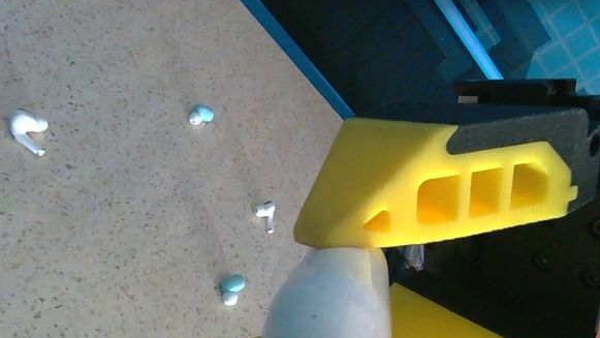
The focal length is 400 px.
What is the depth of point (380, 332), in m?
0.064
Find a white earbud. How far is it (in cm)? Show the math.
Position in the image: (24, 123)
Edge pixels: (23, 144), (37, 117)
Size in pixels = sqrt((37 - 23)**2 + (144 - 117)**2) = 30 px
True size ~ 2.1 cm
Distance from the camera = focal length * true size / size in pixels = 400 * 2.1 / 30 = 28.0 cm
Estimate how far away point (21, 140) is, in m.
0.275
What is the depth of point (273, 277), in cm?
39.2
